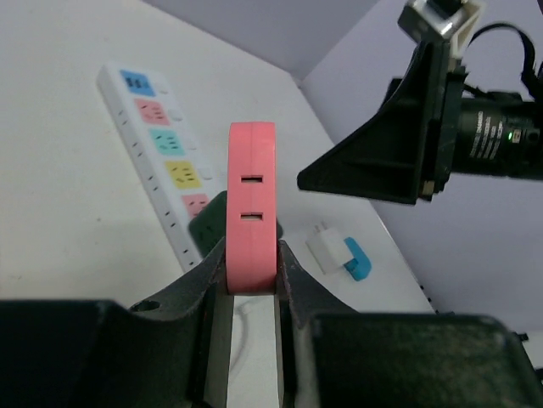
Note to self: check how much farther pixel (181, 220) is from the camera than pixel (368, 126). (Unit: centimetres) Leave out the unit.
10
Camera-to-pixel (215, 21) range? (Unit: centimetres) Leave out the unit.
65
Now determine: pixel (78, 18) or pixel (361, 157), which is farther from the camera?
pixel (78, 18)
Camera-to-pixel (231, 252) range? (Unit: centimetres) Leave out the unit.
11
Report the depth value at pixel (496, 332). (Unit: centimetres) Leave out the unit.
3
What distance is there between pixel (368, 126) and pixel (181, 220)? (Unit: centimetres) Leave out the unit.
19
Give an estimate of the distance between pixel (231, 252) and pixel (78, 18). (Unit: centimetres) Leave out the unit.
46
